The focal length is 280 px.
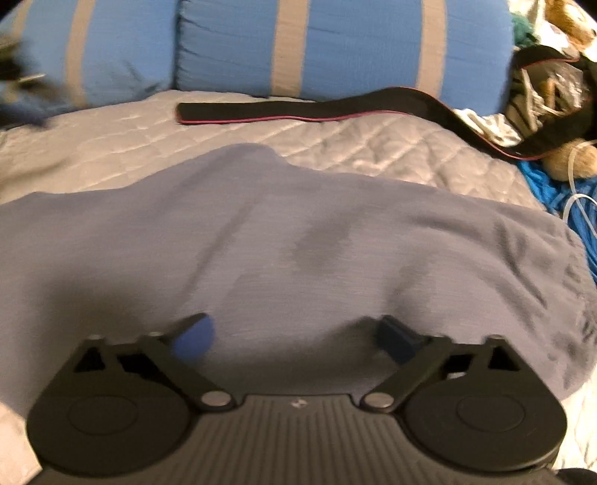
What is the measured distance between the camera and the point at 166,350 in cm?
7.6

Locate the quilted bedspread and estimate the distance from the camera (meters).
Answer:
(392, 145), 0.292 meters

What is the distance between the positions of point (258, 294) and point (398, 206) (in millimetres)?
118

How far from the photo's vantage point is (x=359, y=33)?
0.299 metres

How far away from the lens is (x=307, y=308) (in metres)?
0.146

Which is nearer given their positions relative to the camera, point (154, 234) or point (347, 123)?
point (154, 234)

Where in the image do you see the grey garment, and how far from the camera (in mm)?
[283, 253], 169 mm

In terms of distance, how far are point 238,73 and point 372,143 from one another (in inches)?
9.21

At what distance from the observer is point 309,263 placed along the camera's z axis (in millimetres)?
165

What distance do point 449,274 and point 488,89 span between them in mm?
405

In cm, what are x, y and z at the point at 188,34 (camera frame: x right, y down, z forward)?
(-17.0, -34.2, 30.8)

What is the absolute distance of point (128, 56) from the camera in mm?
303

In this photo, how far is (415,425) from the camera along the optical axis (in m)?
0.045

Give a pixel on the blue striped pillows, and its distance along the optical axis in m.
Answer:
[335, 45], 0.314 m

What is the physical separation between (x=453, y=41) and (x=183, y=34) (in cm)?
42.8

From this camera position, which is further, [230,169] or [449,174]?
[449,174]

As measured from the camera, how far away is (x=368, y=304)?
0.149 meters

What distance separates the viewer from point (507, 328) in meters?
0.133

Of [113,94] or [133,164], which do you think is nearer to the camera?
[133,164]

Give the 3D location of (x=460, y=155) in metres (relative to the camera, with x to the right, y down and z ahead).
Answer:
(0.212, -0.126, 0.296)
